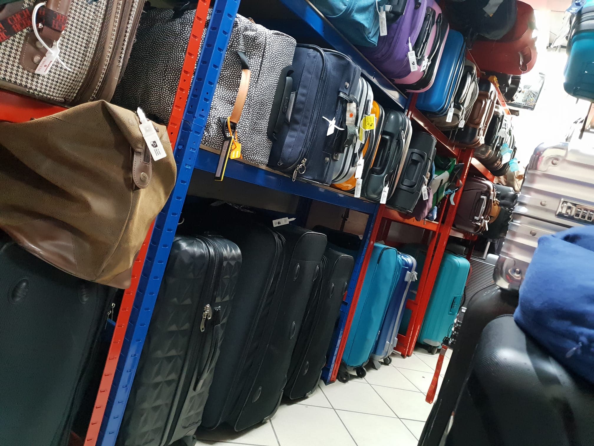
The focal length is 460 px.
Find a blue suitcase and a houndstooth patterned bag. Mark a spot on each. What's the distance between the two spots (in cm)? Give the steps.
Blue suitcase: at (370, 308), depth ≈ 225.0 cm
Houndstooth patterned bag: at (168, 67), depth ≈ 109.8 cm
Difference across the image ≈ 104.2 cm
Depth difference = 225.0 − 109.8 = 115.2 cm
Distance = √(difference across the image² + depth difference²) = √(104.2² + 115.2²) = 155.3 cm
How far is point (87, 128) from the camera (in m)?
0.847
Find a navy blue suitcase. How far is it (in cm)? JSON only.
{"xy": [313, 114], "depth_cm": 131.8}
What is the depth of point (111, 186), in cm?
87.8
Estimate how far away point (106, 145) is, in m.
0.868
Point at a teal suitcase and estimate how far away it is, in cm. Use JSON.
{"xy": [439, 296], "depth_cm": 309.3}
